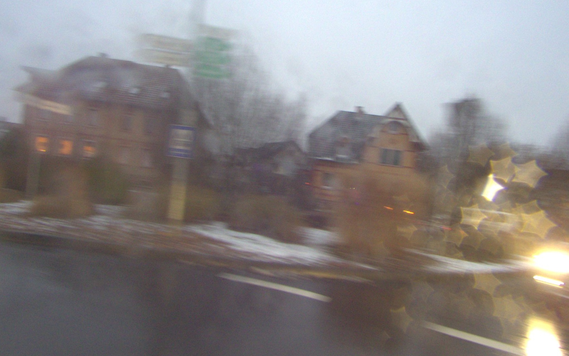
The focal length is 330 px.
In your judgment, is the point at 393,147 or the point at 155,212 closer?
the point at 155,212

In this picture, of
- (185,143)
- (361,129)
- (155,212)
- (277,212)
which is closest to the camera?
(185,143)

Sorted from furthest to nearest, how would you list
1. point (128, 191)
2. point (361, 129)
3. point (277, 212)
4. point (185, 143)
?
point (361, 129) > point (128, 191) > point (277, 212) > point (185, 143)

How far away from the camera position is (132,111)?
103ft

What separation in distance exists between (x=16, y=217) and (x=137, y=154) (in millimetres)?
26108

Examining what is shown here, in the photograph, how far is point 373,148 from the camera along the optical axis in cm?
3015

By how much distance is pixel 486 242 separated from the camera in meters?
9.28

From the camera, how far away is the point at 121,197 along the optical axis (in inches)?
508

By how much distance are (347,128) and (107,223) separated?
28.6 meters

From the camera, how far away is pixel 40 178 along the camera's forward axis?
10.4 meters

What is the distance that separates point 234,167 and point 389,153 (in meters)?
19.8

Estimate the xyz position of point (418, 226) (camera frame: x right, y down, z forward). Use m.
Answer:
(3.19, 1.11, 7.64)

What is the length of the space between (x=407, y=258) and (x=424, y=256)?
809 mm

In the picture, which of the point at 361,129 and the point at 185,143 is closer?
the point at 185,143

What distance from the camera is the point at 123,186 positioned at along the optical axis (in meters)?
12.9

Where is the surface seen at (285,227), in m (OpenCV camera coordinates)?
(0.02, 1.13, 7.79)

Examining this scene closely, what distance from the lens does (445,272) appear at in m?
6.79

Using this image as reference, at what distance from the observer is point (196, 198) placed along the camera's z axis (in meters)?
9.23

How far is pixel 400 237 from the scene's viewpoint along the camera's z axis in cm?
725

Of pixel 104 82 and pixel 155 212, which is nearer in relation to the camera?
pixel 155 212

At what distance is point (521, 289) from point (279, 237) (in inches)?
199

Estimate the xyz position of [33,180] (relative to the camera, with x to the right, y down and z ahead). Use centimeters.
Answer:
(-689, 6, 922)

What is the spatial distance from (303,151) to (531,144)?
24.4 m
